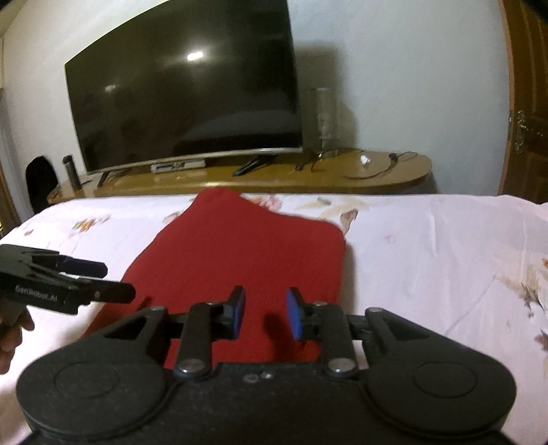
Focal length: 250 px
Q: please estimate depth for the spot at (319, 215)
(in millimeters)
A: Close to 375 mm.
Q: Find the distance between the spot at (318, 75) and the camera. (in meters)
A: Roughly 0.91 m.
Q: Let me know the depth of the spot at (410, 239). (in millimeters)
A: Around 298 mm.
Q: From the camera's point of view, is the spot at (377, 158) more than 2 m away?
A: no
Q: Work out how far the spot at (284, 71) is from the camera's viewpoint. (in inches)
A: Estimated at 28 in.
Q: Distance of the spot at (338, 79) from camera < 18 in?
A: no
